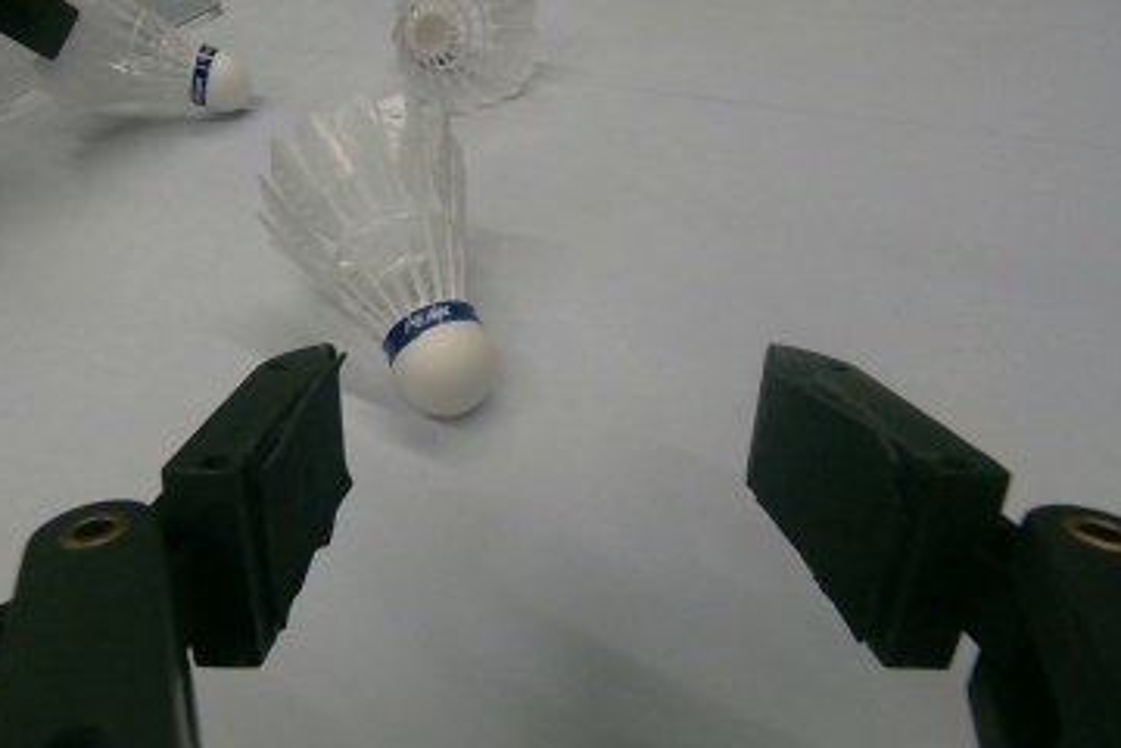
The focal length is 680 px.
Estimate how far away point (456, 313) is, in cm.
16.3
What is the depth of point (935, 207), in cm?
21.5
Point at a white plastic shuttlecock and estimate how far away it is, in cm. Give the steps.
Location: (365, 216)
Edges: (348, 102), (393, 375)
Size in pixels = √((393 − 348)² + (375 − 102)²) = 277 px
Physical size ≈ 7.2 cm
Depth = focal length × physical size / size in pixels = 680 × 7.2 / 277 = 17.7 cm
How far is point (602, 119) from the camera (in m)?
0.276
